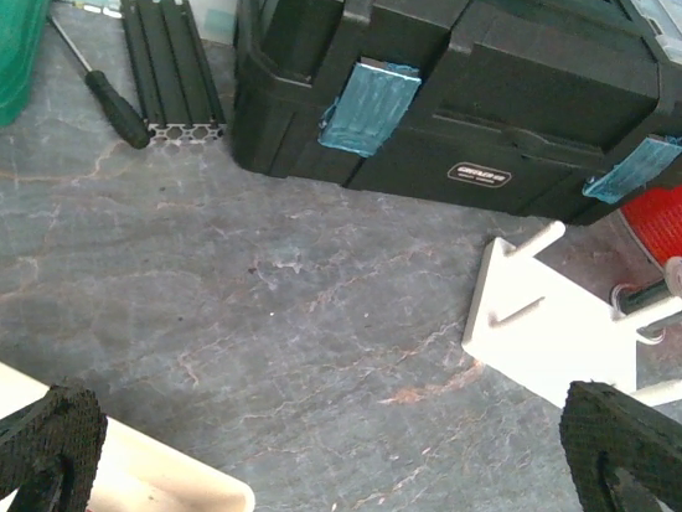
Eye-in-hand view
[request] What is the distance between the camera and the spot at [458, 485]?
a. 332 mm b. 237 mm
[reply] a.
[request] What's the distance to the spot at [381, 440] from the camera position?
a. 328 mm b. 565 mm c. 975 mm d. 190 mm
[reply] a.
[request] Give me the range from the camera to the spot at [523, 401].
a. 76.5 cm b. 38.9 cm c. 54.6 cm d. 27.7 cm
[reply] b.
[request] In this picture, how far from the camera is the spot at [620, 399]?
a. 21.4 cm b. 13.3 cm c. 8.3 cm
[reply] c.
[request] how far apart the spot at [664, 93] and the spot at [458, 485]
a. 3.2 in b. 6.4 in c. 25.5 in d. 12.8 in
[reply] d.
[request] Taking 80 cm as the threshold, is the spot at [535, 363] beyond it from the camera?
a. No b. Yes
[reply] a.
